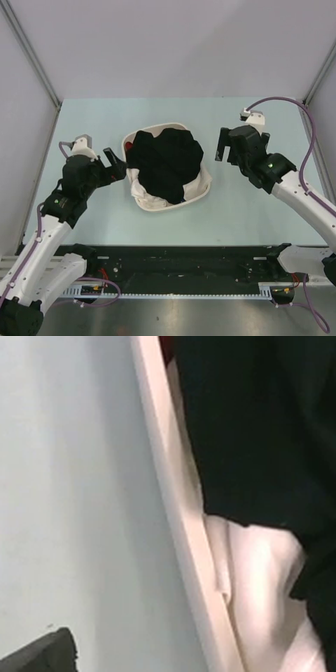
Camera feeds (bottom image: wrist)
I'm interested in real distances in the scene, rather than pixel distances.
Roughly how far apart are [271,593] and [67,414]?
15.2 cm

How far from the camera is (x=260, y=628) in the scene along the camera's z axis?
26.5 centimetres

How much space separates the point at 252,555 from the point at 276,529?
0.014 m

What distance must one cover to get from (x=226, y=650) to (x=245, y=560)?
37 mm

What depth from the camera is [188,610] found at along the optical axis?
0.348 m

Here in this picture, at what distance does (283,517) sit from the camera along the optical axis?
26.6cm

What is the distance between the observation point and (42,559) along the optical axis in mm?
337

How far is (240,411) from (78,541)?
0.116 m

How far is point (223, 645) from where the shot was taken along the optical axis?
10.47 inches

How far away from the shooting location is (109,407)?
367 millimetres

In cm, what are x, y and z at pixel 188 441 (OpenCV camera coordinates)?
(0.9, -2.6, 28.8)

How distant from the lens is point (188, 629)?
0.345m

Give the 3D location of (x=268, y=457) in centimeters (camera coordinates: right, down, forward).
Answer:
(4.0, -1.8, 26.5)

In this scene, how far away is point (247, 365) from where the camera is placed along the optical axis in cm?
27.6

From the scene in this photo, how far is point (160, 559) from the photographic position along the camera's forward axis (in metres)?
0.352

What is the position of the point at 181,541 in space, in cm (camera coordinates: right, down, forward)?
(0.6, 1.6, 28.9)

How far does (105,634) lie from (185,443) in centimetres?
10.7

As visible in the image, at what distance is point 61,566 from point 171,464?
0.089m
